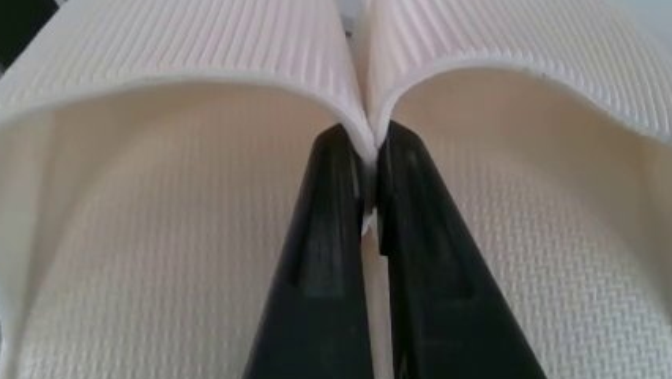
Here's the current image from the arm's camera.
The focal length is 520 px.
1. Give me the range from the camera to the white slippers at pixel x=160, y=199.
20.6 centimetres
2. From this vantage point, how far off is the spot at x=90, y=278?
19.9 centimetres
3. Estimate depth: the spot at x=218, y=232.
18.9 centimetres
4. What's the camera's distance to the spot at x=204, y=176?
20.2 centimetres
